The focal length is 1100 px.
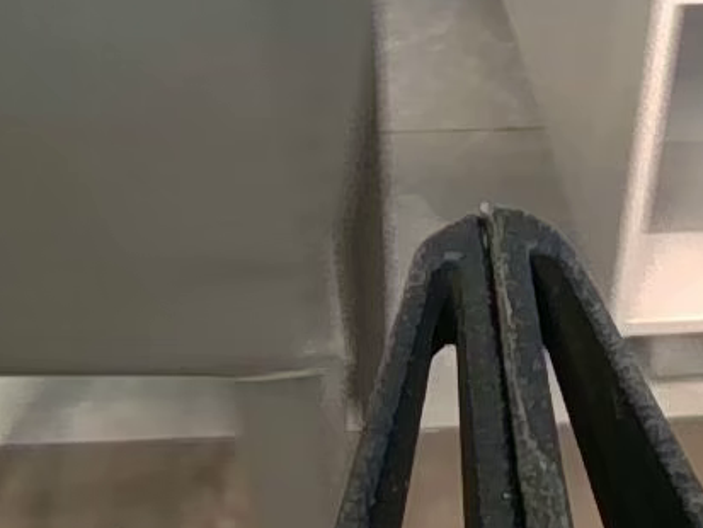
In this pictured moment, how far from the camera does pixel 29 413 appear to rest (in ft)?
3.686

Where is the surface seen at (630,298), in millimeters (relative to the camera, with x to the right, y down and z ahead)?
(258, 32, 999)

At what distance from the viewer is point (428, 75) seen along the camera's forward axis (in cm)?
168.4

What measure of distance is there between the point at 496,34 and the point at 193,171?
151.1 centimetres

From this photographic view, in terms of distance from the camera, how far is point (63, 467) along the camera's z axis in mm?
1063

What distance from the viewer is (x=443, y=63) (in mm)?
1713

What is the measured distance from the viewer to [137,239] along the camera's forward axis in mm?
357

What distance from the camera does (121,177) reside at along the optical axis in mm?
343

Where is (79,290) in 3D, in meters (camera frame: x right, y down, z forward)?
(-0.091, 0.009, 0.369)

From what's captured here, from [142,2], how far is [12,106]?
53 millimetres

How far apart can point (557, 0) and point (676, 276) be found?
14.39 inches

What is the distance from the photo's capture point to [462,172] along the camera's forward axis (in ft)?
4.776

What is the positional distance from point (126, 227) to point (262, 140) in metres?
0.055

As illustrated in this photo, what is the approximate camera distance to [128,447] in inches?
42.67

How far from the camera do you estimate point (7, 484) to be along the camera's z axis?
1.050 metres

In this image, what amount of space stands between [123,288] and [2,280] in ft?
0.130

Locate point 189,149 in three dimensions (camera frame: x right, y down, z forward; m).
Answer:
(-0.049, -0.035, 0.337)
